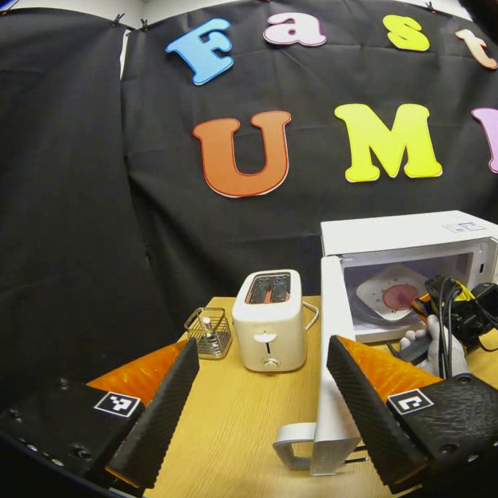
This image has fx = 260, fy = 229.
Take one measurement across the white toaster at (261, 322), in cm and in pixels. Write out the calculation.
Real size ≈ 11.5 cm
Edge pixels: (233, 325), (303, 318)
Size in pixels = sqrt((303 - 233)^2 + (325 - 318)^2) = 70 px
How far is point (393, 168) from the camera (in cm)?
71.6
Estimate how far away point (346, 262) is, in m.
0.392
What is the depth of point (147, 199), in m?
0.765
